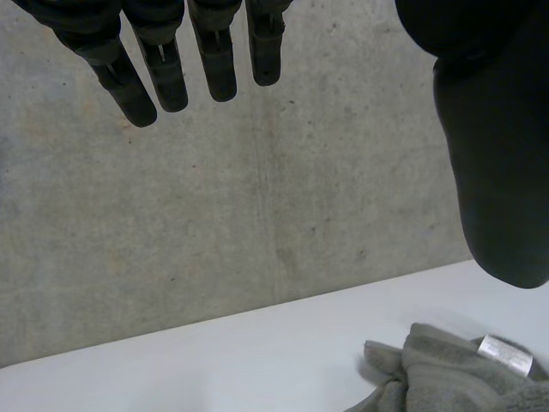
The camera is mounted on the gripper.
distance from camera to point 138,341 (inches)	25.2
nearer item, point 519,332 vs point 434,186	point 519,332
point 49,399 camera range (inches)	19.6
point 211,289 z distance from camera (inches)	27.3
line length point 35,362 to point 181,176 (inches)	16.9
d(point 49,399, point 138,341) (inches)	6.5
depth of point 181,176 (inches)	25.6
